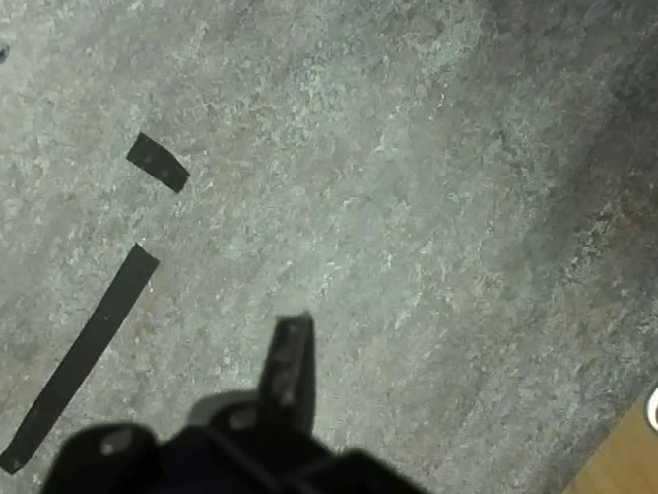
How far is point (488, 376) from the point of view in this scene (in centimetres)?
112.7

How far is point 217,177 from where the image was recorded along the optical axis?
1148 mm

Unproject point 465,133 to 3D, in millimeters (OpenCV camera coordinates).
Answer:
(200, -166, 1052)

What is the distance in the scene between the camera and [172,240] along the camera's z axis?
118.5 centimetres

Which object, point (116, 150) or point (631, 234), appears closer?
point (631, 234)

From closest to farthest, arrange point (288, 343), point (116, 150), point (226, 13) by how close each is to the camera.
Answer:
point (288, 343) → point (226, 13) → point (116, 150)

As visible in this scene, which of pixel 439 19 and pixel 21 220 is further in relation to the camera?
pixel 21 220

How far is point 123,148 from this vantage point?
3.828 ft

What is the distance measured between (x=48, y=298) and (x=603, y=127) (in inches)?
36.63

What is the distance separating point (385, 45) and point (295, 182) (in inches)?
9.72

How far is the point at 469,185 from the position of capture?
1.067 metres

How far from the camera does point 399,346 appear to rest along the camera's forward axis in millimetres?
1145

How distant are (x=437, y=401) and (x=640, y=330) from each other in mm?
330

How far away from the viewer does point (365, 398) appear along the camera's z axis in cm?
117.6

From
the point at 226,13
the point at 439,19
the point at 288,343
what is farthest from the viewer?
the point at 226,13

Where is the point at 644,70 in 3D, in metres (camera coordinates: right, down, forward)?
(0.438, -0.245, 0.985)

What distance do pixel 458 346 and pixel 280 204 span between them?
35.8 centimetres

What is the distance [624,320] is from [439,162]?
14.44 inches

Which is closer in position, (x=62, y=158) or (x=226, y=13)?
(x=226, y=13)

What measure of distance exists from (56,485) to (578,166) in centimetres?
102.1

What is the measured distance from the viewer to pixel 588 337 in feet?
3.555

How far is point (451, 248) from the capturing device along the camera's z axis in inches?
43.05

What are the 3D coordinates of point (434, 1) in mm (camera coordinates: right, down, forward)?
(151, -348, 1021)
